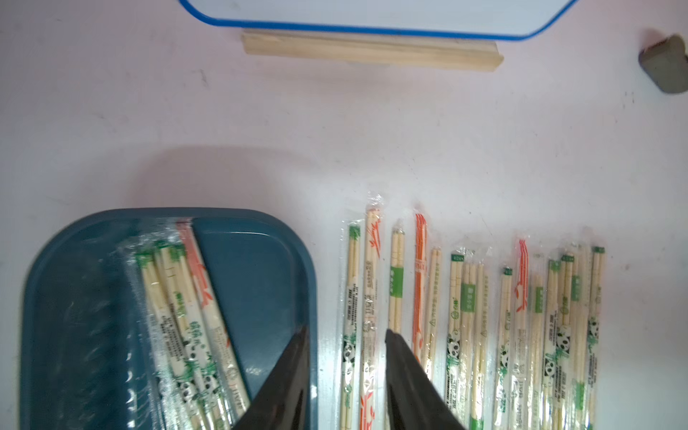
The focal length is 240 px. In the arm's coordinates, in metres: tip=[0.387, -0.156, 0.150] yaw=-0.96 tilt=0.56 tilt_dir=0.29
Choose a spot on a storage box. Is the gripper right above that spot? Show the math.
Storage box: pixel (253, 283)
Spot straight below the gripper: (317, 279)
Error right in the picture ≈ -0.057 m
Error up in the picture ≈ -0.001 m
Picture right, in the arm's axes = (cos(yaw), sin(yaw)) = (cos(-0.96), sin(-0.96)) = (0.574, -0.819)
Picture up, in the arm's axes = (-sin(yaw), cos(yaw)) = (0.819, 0.574)
Move = error right × picture right + error up × picture up = -0.057 × (0.574, -0.819) + (-0.001) × (0.819, 0.574) = (-0.034, 0.046) m
New position = tip + move = (0.387, -0.156) + (-0.034, 0.046) = (0.353, -0.110) m
Length of the move = √((-0.034)² + 0.046²) = 0.057 m
Lined up (within 0.02 m)? 0.057 ≥ 0.02, so no
